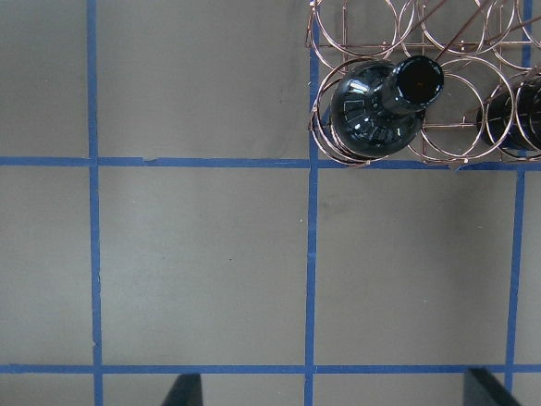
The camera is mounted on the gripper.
Input: How far apart are the jaw tips and the bottle at pixel <375, 88>? Reply in plain English.
Output: roughly 20.3cm
